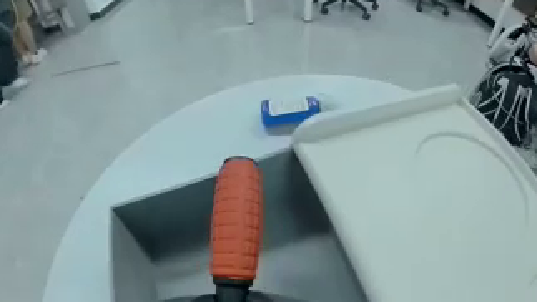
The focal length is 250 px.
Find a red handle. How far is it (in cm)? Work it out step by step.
Location: (236, 194)
Edge pixels: (236, 158), (236, 281)
Span in the image = 281 - 158 = 123 px
True span ~ 6.0 cm
Distance = focal length * true span / span in the image = 250 * 6.0 / 123 = 12.2 cm
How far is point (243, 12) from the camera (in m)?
2.108
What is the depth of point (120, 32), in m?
2.210
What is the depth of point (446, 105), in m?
0.157
